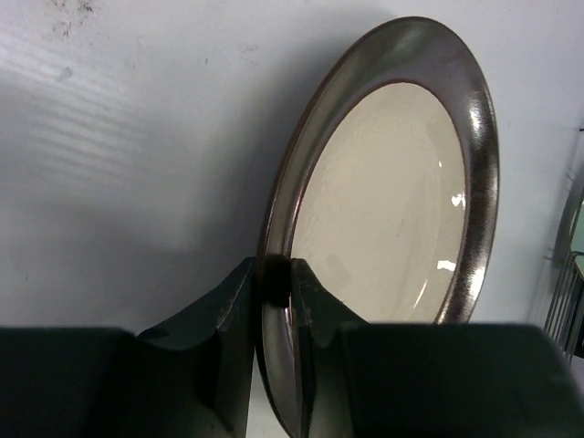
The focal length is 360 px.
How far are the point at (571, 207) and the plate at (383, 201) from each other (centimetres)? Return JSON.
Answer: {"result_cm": 43.1}
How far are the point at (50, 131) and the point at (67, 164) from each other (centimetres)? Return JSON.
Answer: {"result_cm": 1.1}
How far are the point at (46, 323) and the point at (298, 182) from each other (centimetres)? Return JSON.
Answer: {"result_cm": 9.8}
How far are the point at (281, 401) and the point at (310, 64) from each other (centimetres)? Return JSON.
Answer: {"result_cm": 15.0}
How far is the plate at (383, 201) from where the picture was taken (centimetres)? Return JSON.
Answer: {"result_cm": 20.3}
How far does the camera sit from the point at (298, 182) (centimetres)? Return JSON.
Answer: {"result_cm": 13.4}
